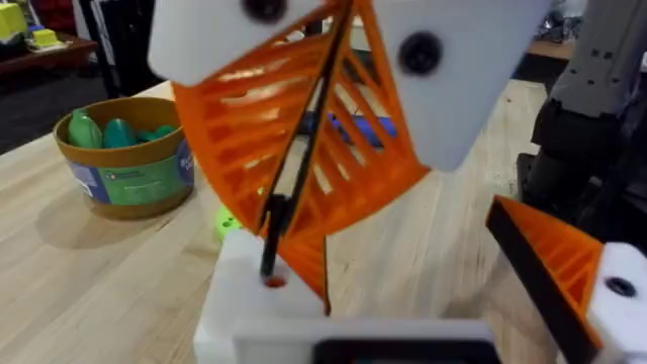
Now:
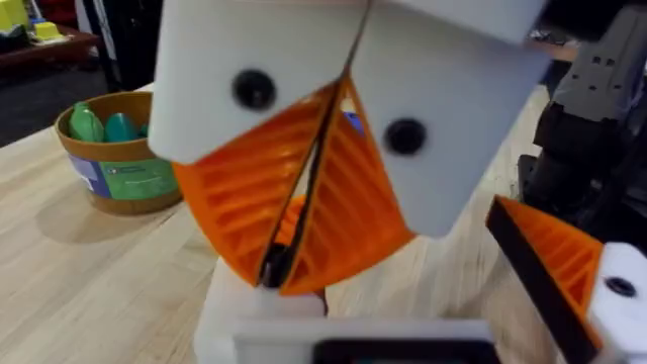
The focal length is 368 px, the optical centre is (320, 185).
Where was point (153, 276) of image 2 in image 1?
[153, 281]
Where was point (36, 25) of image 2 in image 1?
[35, 33]
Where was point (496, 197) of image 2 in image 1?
[496, 197]
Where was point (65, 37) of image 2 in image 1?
[63, 44]
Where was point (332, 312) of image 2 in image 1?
[333, 312]
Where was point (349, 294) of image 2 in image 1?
[350, 294]
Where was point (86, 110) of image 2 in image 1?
[84, 117]
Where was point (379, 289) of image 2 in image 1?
[379, 290]
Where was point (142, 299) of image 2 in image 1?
[142, 304]
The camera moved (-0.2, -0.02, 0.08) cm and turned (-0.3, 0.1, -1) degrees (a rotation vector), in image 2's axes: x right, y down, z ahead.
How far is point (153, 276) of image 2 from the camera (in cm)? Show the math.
Match in image 1: (153, 281)
Lens distortion: small
Without the rotation = (153, 281) rotated by (0.3, -0.1, 1) degrees = (151, 276)
Parallax in x = 151 - 153 = -2 px, too small to triangulate
Estimated depth ~ 35.5 cm
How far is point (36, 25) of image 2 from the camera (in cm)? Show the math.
Match in image 1: (35, 33)
Lens distortion: small
Without the rotation = (35, 33) rotated by (0.3, -0.1, 1) degrees = (36, 26)
Parallax in y = 26 - 25 = 1 px, too small to triangulate
Estimated depth ~ 134.4 cm
